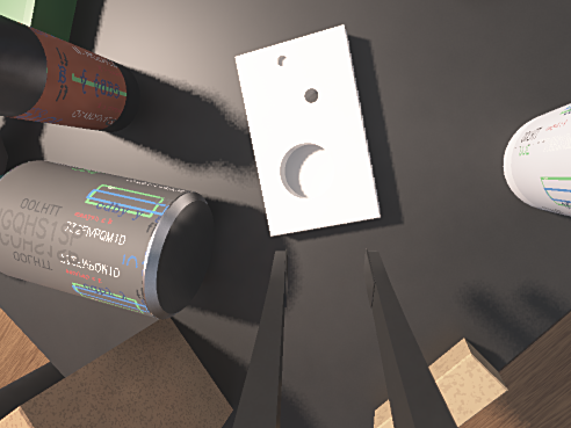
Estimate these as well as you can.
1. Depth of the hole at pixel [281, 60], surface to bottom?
about 4 mm
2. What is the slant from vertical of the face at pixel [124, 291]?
about 65°
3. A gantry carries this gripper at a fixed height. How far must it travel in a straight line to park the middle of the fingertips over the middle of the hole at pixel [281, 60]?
about 104 mm
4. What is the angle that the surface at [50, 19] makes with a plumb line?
about 0°
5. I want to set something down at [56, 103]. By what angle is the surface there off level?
about 90°
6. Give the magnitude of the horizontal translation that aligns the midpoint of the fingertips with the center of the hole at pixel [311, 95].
about 80 mm
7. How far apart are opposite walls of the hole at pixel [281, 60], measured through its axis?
about 6 mm
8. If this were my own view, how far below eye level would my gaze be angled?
about 75°
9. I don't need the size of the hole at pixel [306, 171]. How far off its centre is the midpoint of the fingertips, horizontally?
about 42 mm
